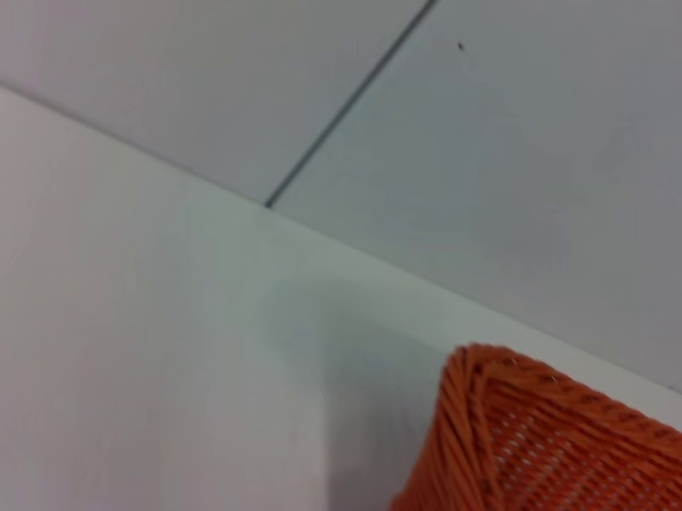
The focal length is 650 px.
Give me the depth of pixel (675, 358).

20.9 in

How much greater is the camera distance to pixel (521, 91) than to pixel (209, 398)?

2.5 in

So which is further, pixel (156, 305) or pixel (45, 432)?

Pixel (156, 305)

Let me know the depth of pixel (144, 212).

12.5 in

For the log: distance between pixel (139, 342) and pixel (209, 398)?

1.5 in

